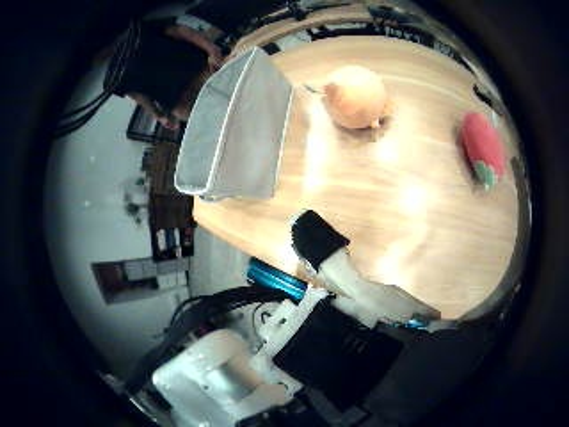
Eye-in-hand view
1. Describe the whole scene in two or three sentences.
A light wooden table fills much of the view, with an open grey container, a rounded orange-tan item and a red item with a green tip on it. Part of a gripper with a black tip reaches in from below. A room with pale walls and dark cables is visible on the left.
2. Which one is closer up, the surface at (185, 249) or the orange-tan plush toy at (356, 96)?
The orange-tan plush toy at (356, 96)
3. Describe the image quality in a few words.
Fisheye distortion, dark corners, slightly soft focus.
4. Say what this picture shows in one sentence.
A wide-angle view from a robot's wrist shows a wooden table holding a grey container, a round orange-tan object and a red object with a green end.
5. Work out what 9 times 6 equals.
Nine times six equals 54.
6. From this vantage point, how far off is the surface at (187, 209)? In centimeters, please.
201 cm
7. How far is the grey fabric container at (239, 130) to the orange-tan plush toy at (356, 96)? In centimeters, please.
19 cm
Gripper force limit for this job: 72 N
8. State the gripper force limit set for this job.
72 N
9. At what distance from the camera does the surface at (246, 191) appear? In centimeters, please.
24 cm
